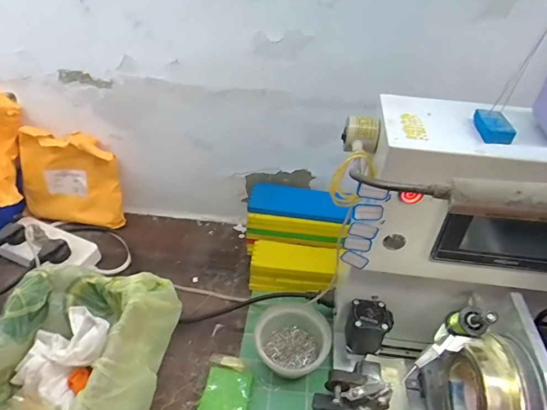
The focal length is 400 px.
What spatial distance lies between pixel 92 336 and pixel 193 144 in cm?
32.3

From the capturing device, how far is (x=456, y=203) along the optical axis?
0.764 feet

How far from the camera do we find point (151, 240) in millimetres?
699

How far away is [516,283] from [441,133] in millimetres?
181

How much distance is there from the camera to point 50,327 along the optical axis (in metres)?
0.491

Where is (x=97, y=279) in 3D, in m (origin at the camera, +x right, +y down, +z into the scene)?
(-0.217, 0.092, 0.494)

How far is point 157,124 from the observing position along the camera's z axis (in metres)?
0.636

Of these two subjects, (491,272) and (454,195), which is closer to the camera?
(454,195)

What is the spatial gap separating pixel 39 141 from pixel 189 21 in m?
0.307

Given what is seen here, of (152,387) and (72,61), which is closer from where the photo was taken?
(152,387)

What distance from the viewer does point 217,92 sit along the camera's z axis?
23.32 inches

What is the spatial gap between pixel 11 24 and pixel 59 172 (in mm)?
227

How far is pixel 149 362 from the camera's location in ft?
1.581

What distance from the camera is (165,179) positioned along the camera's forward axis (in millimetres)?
701

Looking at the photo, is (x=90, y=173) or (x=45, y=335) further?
(x=90, y=173)

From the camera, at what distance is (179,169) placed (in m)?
0.686

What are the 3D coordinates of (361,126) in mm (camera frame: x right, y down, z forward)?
(84, -74, 378)

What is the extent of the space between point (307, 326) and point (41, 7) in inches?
22.30

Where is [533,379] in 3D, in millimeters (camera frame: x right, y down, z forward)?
(207, 140, 319)

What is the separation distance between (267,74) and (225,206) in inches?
10.22

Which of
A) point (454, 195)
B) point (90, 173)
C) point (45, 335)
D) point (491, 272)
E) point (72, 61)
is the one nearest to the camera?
point (454, 195)

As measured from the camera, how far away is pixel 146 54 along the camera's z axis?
570 mm

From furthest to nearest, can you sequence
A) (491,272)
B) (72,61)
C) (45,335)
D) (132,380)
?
(72,61), (45,335), (132,380), (491,272)
